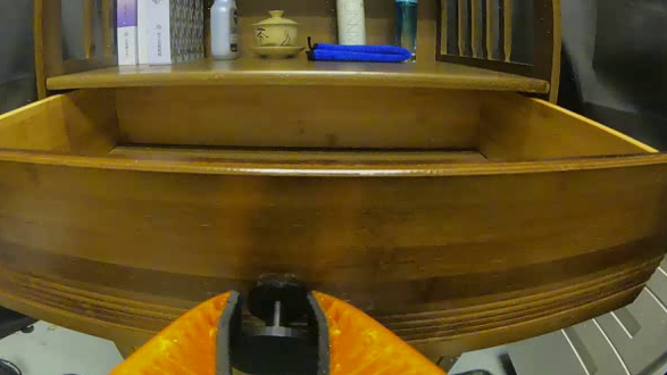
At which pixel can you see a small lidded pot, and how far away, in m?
[276, 34], 0.496 m

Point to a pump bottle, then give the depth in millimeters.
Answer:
[349,5], 512 millimeters

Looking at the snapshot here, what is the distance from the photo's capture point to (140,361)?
3.43 inches

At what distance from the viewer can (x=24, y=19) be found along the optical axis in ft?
2.014

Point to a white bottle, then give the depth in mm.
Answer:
(223, 22), 470 mm

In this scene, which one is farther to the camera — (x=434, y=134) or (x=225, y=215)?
(x=434, y=134)

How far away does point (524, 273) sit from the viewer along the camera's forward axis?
0.171 m

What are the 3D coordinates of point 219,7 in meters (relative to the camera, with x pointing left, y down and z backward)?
(0.157, -0.296, -0.458)

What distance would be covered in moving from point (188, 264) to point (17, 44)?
38.34 inches

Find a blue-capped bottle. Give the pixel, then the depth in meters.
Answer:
(406, 16), 0.517 meters

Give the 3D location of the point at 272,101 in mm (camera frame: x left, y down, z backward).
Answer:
(73, -119, -437)

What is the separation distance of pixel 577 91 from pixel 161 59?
1128mm

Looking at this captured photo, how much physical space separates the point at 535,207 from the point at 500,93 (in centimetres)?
30.9

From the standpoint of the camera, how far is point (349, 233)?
14.8 cm

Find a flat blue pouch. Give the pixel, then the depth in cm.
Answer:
[359, 52], 47.7 cm

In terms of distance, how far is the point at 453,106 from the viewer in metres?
0.460

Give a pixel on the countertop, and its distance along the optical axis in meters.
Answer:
(296,77), 0.309 meters

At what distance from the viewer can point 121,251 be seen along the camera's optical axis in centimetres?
14.7

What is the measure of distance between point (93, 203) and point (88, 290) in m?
0.066

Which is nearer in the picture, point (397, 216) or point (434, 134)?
point (397, 216)

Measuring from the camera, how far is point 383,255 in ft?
0.508

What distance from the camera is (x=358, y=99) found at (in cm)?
44.6
